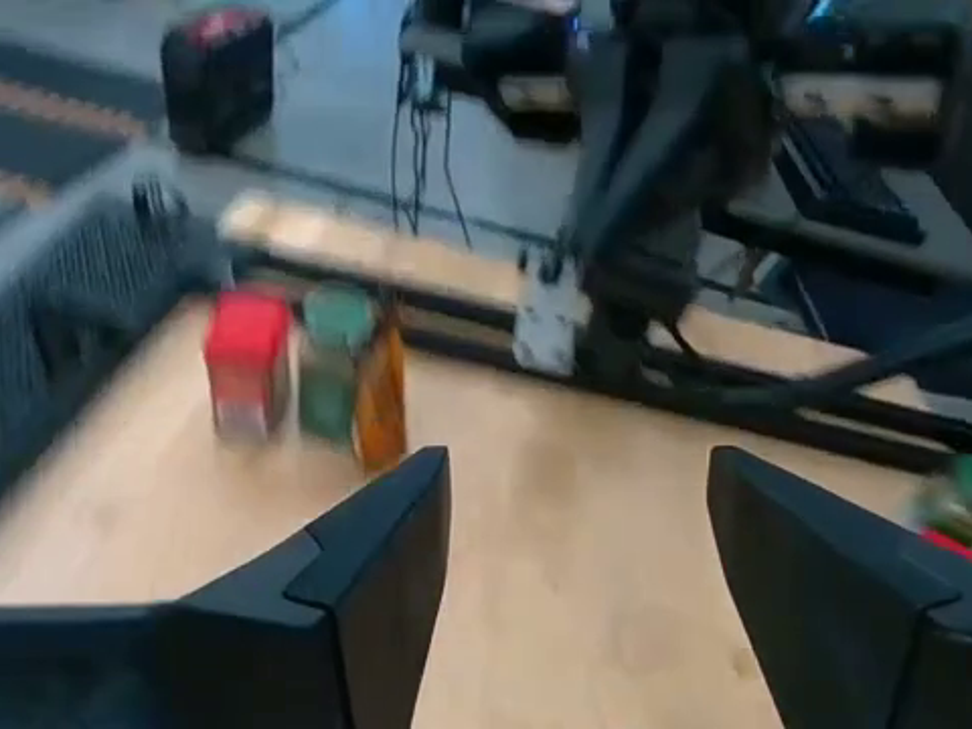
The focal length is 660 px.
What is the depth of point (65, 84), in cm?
242.3
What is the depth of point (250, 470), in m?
0.438
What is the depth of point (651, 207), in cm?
22.0
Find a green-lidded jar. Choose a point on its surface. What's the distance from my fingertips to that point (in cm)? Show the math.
Where the fingertips would meet: at (578, 485), depth: about 11.0 cm
Green-lidded jar: at (339, 306), depth: about 42.0 cm
Forward = object depth - fingertip depth = 42.0 - 11.0 = 31.0 cm
Right of the fingertips: about -12.4 cm
Down from the fingertips: about -6.0 cm
Total distance = sqrt(forward^2 + right^2 + down^2) = sqrt(31.0^2 + (-12.4)^2 + (-6.0)^2) = 33.9 cm
